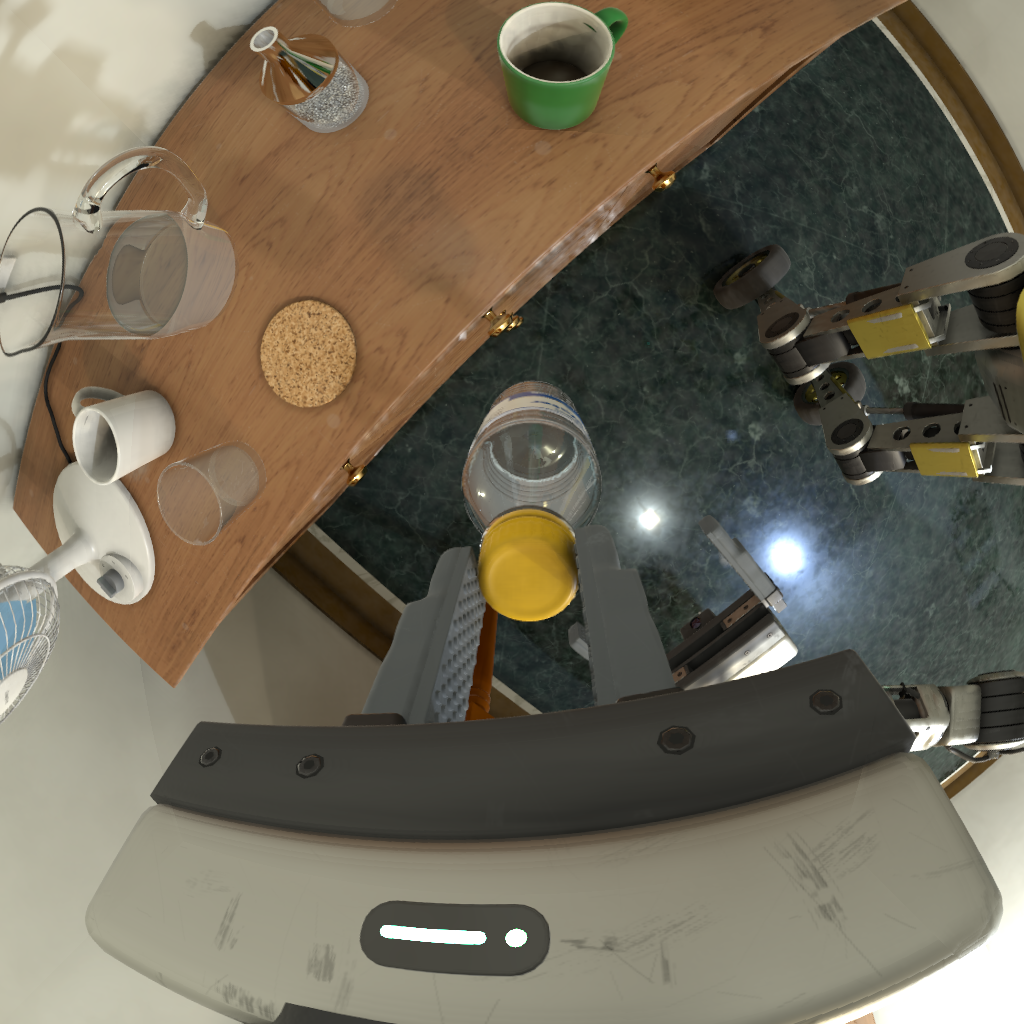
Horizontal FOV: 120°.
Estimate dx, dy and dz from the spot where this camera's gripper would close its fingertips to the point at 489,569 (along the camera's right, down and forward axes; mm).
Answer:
(-12, 0, -10)

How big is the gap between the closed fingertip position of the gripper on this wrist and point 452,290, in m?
0.31

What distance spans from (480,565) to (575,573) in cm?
2.8

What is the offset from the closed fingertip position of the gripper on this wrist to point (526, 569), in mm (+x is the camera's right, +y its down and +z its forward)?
(-1, 0, -10)

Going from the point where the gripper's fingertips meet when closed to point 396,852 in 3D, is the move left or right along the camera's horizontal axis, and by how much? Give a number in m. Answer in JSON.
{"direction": "left", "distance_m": 0.018}

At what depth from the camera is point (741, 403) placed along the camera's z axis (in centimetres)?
117.0

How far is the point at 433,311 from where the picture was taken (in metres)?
0.39

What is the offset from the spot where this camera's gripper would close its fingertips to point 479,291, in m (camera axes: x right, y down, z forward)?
(-0.032, -0.201, 0.228)

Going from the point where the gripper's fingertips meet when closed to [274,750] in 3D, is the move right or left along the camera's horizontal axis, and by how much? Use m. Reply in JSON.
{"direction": "left", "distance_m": 0.042}

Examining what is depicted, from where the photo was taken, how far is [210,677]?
3.040 feet

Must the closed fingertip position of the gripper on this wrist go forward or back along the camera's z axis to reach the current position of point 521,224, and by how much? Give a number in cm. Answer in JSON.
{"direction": "forward", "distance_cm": 20.4}

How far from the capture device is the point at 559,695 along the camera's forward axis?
61.91 inches

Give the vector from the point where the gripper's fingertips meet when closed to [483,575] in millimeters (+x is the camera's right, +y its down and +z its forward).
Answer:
(-14, 2, -9)

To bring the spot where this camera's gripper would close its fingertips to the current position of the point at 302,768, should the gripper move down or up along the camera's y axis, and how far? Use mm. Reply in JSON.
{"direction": "down", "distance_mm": 20}

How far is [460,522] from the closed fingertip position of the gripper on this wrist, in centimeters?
119.9

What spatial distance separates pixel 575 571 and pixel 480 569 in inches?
1.10

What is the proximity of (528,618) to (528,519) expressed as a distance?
0.03 meters

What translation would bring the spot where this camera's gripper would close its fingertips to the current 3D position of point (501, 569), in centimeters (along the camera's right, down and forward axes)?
(-0.8, 0.0, -1.0)

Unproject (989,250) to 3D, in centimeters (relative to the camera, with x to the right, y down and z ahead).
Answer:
(55.9, -30.6, 31.1)

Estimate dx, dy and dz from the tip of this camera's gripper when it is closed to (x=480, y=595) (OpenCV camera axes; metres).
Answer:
(-0.015, 0.009, -0.006)
